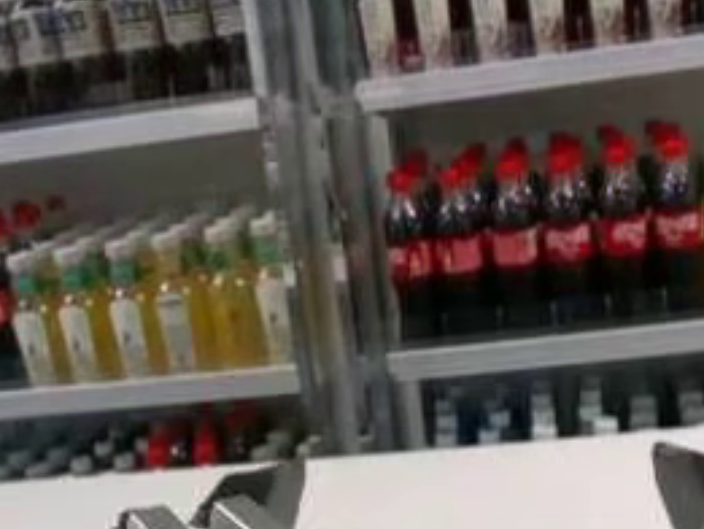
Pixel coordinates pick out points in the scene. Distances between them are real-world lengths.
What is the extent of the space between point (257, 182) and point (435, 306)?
0.49m

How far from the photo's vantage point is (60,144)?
1256 mm

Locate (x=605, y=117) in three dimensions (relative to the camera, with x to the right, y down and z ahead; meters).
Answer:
(0.415, -0.239, 1.421)

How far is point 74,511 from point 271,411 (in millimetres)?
791

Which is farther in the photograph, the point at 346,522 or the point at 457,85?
the point at 457,85

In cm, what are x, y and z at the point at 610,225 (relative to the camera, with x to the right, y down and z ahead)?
(33.3, -5.0, 111.6)

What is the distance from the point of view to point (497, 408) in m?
1.33

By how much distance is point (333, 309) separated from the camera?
110.6 cm

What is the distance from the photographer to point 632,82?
1.39 metres

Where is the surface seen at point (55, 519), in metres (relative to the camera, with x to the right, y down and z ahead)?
(-0.206, 0.179, 0.653)

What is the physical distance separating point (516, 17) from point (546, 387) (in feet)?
1.75

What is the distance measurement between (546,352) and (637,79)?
0.53 meters

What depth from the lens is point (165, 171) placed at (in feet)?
5.22

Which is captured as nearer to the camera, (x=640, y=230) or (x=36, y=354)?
(x=640, y=230)

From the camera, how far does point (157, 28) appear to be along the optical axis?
4.121 ft

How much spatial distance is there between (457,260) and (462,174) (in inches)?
4.47

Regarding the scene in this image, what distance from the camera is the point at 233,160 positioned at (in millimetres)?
1560

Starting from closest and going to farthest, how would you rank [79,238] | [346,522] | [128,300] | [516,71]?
[346,522] → [516,71] → [128,300] → [79,238]

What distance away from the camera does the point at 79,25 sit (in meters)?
1.27

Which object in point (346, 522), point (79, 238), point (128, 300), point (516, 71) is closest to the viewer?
point (346, 522)

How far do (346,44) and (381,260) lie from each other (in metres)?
0.28

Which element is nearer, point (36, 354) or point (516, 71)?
point (516, 71)

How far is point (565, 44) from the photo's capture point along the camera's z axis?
1134 millimetres
